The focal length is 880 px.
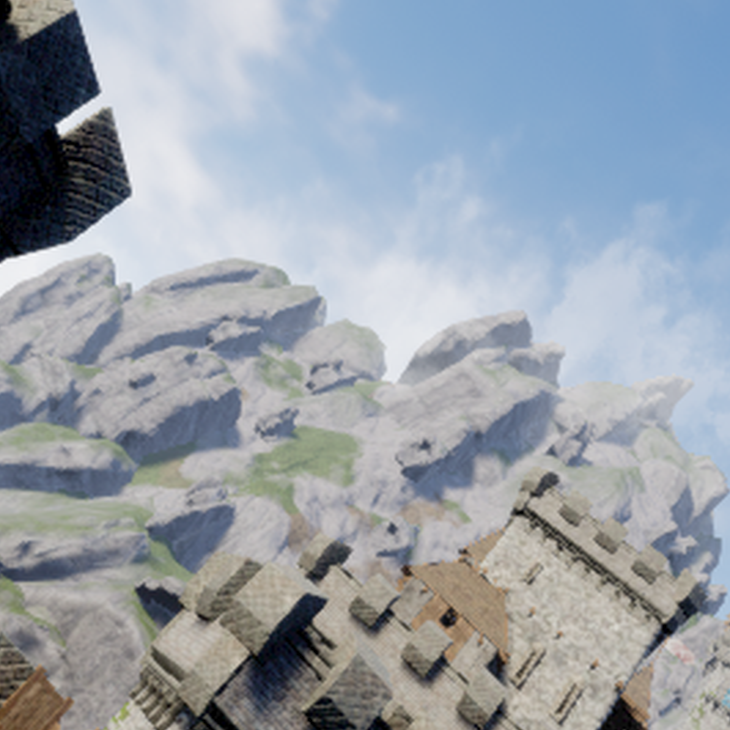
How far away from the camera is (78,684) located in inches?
3119

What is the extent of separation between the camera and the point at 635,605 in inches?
2181

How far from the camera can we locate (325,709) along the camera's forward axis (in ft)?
72.9

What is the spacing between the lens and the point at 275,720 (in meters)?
22.1

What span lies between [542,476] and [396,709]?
1346 inches

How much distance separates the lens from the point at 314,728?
2249 cm

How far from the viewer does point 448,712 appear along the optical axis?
134 ft

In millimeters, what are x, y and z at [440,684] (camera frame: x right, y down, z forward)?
(3042, 13258, 41183)

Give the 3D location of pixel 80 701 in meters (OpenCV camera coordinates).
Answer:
(-24.27, 27.24, 78.22)

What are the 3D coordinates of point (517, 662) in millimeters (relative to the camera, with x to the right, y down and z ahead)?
(8348, 16121, 54023)

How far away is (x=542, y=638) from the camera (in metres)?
54.7

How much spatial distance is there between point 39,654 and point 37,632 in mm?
1879

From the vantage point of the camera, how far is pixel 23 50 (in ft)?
30.4

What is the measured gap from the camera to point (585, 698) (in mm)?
53276

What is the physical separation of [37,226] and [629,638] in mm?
50324

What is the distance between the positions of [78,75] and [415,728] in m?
18.8

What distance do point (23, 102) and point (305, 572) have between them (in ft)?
117
